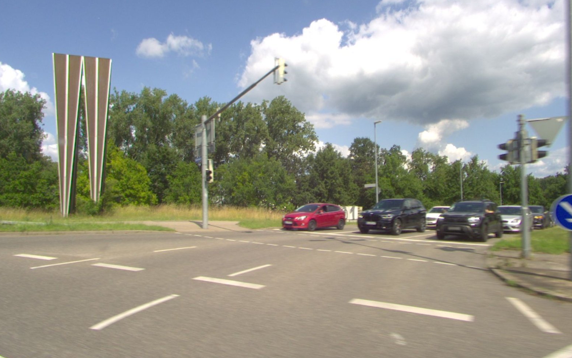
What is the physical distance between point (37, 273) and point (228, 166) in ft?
232

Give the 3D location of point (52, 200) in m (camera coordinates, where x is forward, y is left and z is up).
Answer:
(60.66, 39.53, -3.46)

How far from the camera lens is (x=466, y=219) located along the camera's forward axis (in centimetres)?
1380

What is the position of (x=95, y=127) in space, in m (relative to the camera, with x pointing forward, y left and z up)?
(27.54, 14.48, 3.74)

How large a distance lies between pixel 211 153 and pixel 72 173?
569 inches

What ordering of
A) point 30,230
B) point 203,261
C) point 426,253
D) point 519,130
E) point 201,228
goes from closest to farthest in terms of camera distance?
1. point 203,261
2. point 519,130
3. point 426,253
4. point 30,230
5. point 201,228

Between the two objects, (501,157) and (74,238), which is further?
(74,238)

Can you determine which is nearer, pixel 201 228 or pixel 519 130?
pixel 519 130

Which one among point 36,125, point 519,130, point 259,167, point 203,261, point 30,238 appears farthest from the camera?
point 36,125

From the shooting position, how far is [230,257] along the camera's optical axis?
9040 mm

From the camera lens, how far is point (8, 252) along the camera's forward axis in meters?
9.55

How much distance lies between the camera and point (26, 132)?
213 ft

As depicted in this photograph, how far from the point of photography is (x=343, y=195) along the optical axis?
65.3 meters

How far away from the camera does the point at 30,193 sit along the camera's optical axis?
56.8 metres

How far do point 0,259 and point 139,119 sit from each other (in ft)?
251

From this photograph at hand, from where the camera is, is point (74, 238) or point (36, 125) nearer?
point (74, 238)

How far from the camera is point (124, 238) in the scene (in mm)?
12918

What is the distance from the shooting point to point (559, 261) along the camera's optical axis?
28.5 ft

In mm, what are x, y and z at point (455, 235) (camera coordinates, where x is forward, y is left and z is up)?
(14110, -6675, -2143)

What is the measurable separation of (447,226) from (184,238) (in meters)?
10.0

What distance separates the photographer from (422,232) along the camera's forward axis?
18.9m

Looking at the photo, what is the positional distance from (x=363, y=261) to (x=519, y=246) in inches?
229

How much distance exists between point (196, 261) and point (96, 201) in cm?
2185
